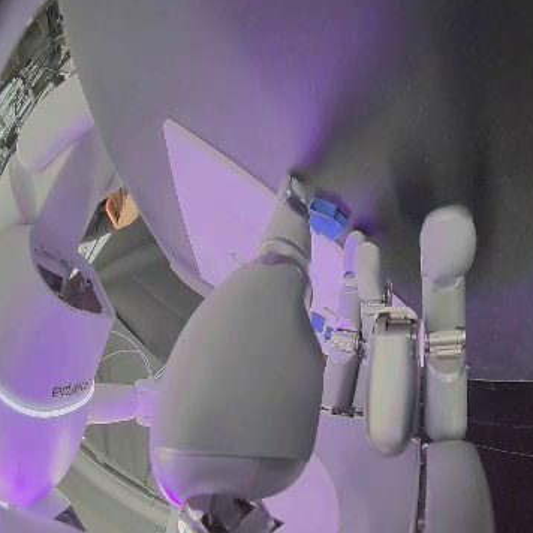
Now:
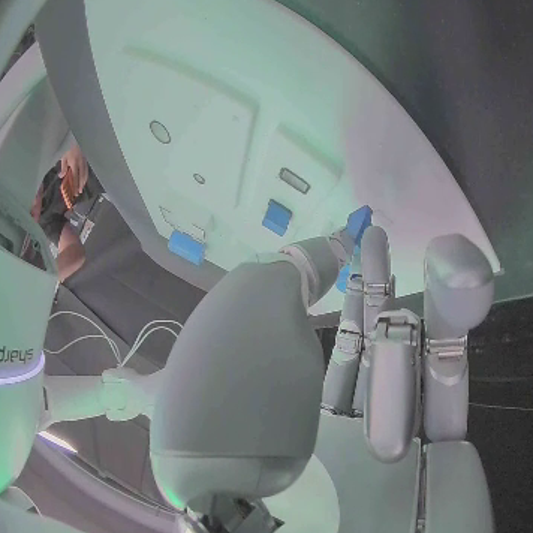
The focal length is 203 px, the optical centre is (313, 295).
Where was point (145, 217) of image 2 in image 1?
[189, 264]
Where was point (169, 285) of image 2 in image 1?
[188, 296]
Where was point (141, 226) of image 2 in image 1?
[180, 263]
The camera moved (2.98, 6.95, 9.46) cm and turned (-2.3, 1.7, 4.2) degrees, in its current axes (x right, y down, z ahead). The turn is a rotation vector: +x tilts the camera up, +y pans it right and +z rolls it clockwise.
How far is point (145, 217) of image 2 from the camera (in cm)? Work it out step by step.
Match in image 1: (189, 264)
Lens distortion: too large to triangulate
Estimated depth ~ 30.7 cm
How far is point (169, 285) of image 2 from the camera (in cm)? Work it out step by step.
Match in image 1: (188, 296)
Lens distortion: too large to triangulate
Estimated depth ~ 108.8 cm
